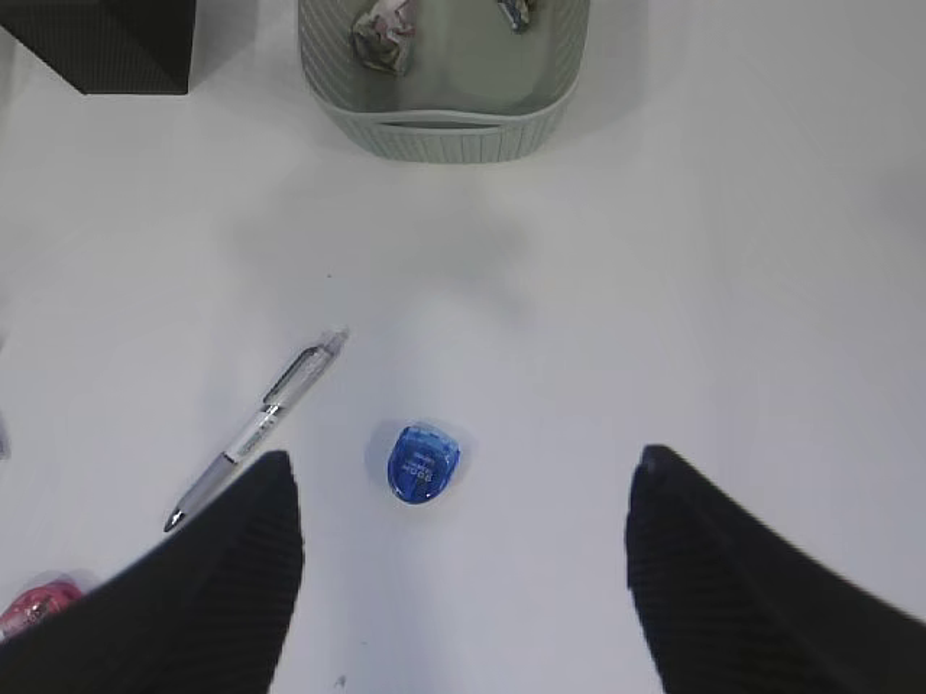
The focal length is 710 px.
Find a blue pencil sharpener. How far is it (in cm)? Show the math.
Position in the image: (426, 454)
Edges: (404, 499), (439, 429)
Size in the image = sqrt((439 - 404)**2 + (499 - 429)**2) = 78 px
Real size ~ 4.5 cm
Depth = focal length * real size / size in the image = 710 * 4.5 / 78 = 41.0 cm
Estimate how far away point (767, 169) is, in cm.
43.8
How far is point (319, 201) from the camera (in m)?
0.449
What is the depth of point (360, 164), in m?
0.452
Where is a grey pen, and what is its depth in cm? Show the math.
Position in the image: (310, 365)
Edges: (163, 530), (340, 331)
Size in the image = sqrt((340 - 163)**2 + (530 - 331)**2) = 266 px
Real size ~ 15.3 cm
Depth = focal length * real size / size in the image = 710 * 15.3 / 266 = 40.8 cm
